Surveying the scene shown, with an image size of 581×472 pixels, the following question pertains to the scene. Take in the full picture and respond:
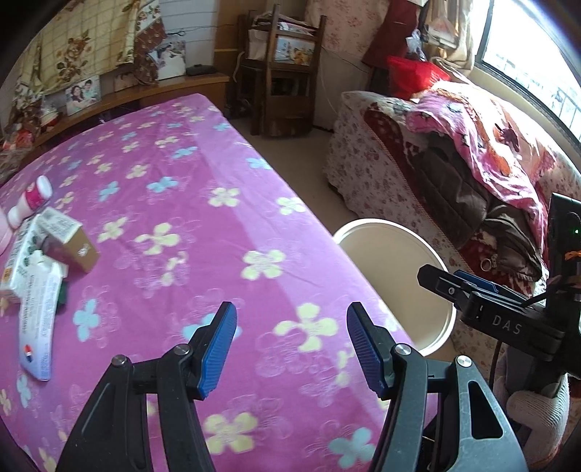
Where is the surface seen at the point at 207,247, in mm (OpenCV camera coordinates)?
(-81, -2, 207)

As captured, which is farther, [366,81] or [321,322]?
[366,81]

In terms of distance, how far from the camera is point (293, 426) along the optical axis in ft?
0.406

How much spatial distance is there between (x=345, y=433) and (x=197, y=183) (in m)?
0.311

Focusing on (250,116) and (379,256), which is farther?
(250,116)

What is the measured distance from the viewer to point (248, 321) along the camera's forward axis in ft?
0.559

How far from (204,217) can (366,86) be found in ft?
5.157

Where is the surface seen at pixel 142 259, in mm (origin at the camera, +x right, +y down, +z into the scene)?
(-146, 10, 185)

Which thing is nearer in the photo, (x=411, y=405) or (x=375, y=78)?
(x=411, y=405)

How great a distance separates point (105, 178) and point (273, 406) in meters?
0.383

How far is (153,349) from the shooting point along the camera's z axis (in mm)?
139

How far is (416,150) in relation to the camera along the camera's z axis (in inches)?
21.20

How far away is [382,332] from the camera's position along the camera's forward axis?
85 millimetres

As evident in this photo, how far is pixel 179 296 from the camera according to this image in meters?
0.172

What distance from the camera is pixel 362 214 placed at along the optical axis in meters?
0.881

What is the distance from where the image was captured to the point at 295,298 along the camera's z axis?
0.190 metres

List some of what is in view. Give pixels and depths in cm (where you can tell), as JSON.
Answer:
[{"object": "small pink-and-white bottle", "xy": [31, 200]}, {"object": "long white tube", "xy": [38, 327]}, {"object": "bin", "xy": [402, 281], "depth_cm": 44.8}, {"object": "brown-and-white carton", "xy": [67, 240]}, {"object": "table", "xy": [174, 225], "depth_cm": 21.7}]

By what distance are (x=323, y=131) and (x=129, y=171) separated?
1.542 m
